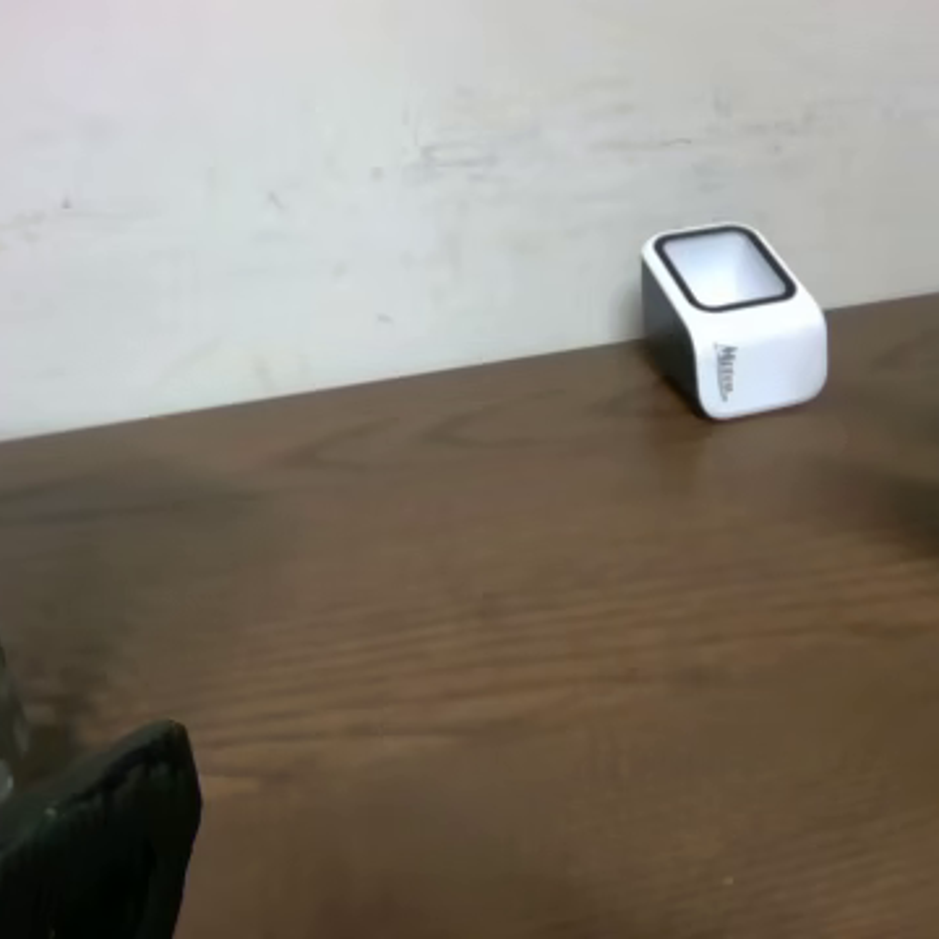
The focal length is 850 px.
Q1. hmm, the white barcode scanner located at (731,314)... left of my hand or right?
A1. right

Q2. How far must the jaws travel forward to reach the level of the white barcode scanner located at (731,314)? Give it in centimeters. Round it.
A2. 42

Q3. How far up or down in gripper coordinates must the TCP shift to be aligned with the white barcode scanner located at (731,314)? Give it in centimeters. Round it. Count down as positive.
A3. 7

